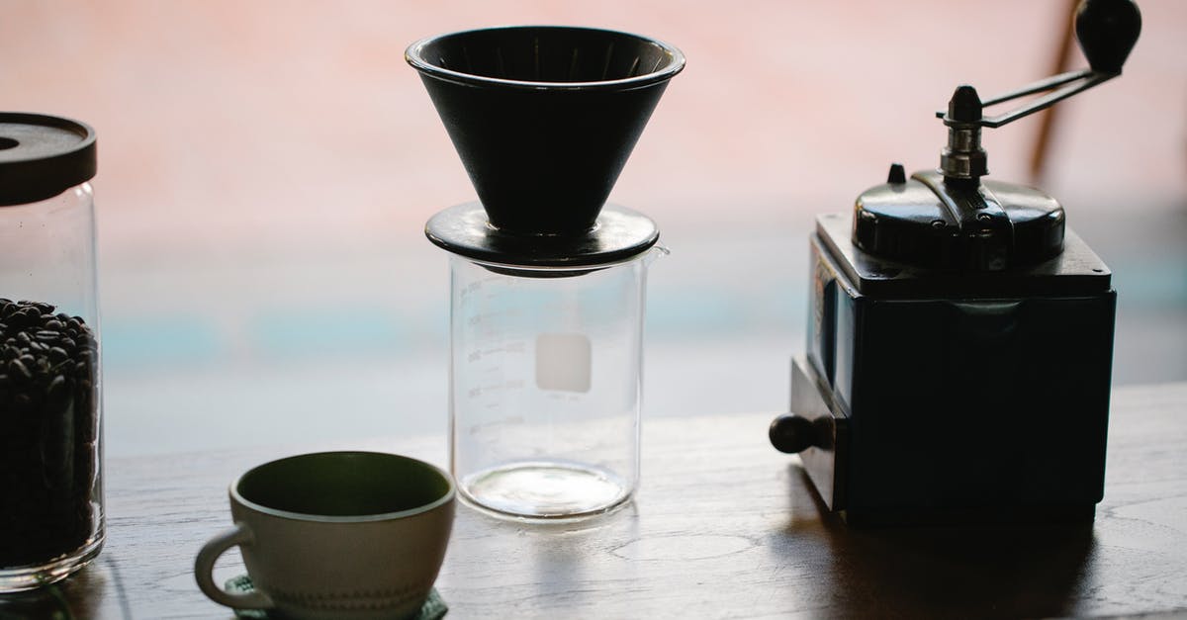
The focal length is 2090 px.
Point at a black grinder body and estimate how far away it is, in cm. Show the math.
Pixel: (956, 379)
Edge pixels: (808, 338), (1108, 422)
Apparent span = √((1108 - 808)² + (422 - 338)²) = 312 px
Physical span ≈ 12.7 cm
Depth = focal length · physical span / apparent span = 2090 · 12.7 / 312 = 85.1 cm
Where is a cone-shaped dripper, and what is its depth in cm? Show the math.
Pixel: (544, 114)
Edge pixels: (437, 110), (648, 117)
Apparent span = √((648 - 437)² + (117 - 110)²) = 211 px
Physical span ≈ 8.5 cm
Depth = focal length · physical span / apparent span = 2090 · 8.5 / 211 = 84.2 cm
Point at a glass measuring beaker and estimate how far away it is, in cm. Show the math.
Pixel: (547, 386)
Edge pixels: (540, 517), (554, 267)
Apparent span = √((554 - 540)² + (517 - 267)²) = 250 px
Physical span ≈ 10.9 cm
Depth = focal length · physical span / apparent span = 2090 · 10.9 / 250 = 91.1 cm
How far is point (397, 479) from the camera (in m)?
0.80
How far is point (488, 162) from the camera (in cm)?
83.9
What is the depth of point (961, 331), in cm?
84.7
